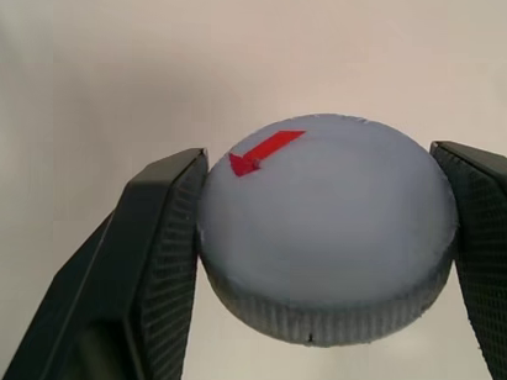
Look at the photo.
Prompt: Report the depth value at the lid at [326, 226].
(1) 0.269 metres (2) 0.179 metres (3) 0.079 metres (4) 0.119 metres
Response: 3

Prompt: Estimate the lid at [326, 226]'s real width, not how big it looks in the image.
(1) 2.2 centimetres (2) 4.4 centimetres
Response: 2

